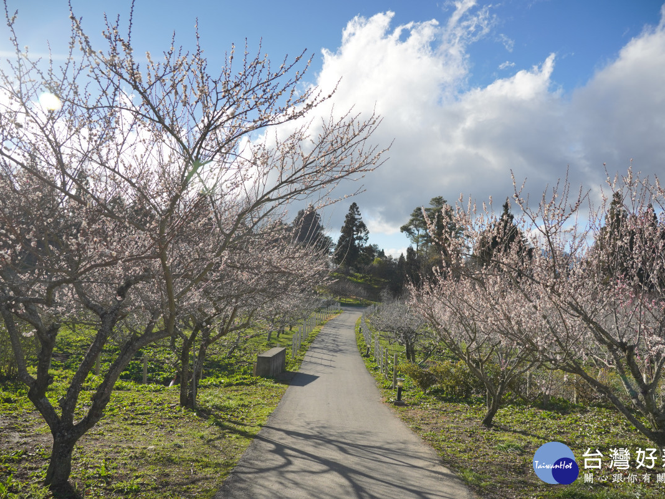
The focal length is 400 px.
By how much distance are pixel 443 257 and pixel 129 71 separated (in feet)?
11.8

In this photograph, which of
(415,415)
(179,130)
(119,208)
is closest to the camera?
(179,130)

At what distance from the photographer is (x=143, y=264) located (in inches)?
223

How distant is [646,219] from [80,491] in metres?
7.70

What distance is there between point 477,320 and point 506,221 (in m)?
2.29

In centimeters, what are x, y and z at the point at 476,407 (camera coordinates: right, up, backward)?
(404, -442, -1093)

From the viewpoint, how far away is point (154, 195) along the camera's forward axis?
4.89 m

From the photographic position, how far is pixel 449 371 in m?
12.7

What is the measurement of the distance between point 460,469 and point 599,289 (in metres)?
3.54

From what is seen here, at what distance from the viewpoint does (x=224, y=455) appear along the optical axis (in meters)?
6.47

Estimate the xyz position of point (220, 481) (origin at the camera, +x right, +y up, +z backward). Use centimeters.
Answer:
(-152, -316, -547)

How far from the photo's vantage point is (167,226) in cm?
484

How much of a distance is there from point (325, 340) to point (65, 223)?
66.6 ft

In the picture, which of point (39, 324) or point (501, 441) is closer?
point (39, 324)

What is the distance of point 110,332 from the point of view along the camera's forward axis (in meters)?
4.85

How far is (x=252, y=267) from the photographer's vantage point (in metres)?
5.63

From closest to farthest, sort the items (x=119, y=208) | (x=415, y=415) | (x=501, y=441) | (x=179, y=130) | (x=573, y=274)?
(x=179, y=130) < (x=119, y=208) < (x=573, y=274) < (x=501, y=441) < (x=415, y=415)

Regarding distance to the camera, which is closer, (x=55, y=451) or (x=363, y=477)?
(x=55, y=451)

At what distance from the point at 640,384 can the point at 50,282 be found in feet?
20.7

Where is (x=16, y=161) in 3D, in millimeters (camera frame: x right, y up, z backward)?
(-2898, 804, -3752)

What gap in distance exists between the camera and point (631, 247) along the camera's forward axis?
23.3ft

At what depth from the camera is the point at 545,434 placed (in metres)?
8.32

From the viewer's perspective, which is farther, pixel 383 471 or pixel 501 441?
pixel 501 441
